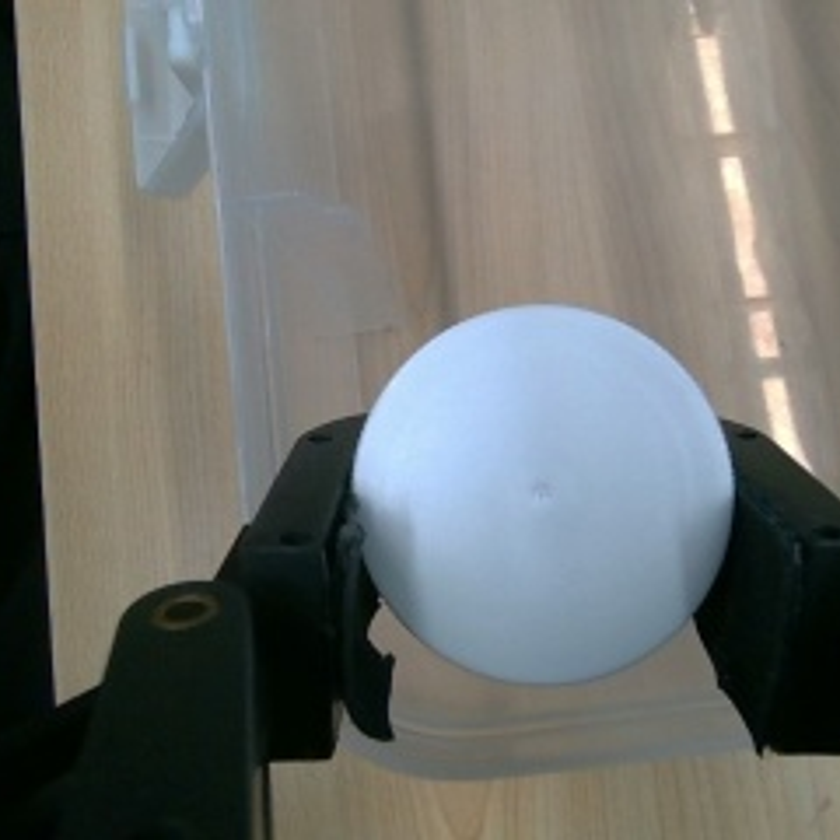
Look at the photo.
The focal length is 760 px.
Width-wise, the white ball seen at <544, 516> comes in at 0.04 m.
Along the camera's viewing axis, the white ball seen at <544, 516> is 0.08 m out.
